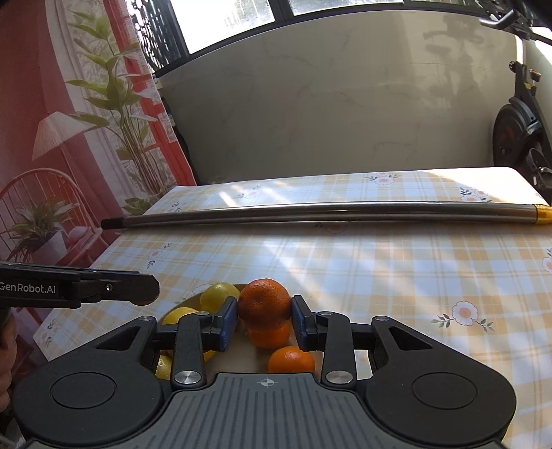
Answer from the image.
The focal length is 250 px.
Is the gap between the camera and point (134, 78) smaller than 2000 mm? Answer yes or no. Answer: Yes
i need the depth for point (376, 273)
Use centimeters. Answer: 29.4 cm, roughly.
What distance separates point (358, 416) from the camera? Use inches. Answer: Its depth is about 1.7 in.
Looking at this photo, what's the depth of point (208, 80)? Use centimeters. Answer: Somewhere near 147.4 cm.
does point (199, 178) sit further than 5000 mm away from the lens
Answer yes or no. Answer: No
